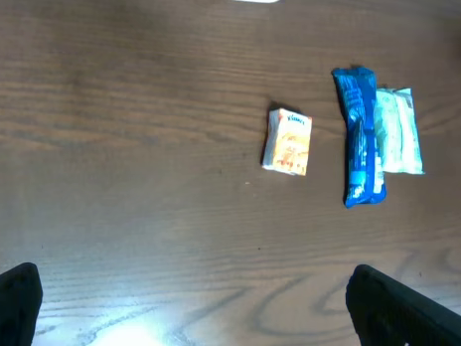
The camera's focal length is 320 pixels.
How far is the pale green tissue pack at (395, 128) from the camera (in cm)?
46.7
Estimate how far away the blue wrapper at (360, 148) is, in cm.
44.5
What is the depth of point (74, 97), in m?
0.343
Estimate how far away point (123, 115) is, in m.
0.359
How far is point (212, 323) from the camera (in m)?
0.375
